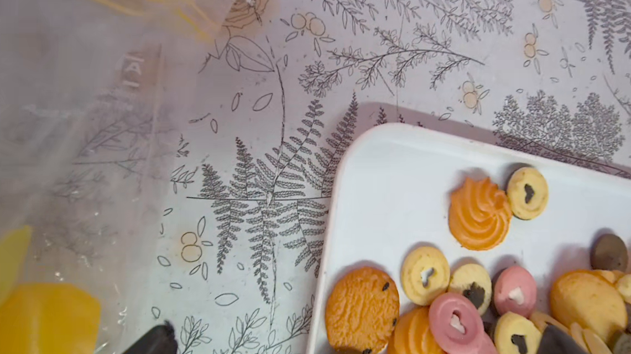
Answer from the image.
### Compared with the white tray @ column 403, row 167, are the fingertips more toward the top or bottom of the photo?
bottom

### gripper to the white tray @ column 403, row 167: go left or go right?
right

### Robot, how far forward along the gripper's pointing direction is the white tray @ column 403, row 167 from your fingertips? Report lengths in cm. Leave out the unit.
11.8

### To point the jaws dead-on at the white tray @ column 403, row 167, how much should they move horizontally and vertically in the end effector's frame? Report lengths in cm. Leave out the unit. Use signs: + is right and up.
(2.5, -2.5)

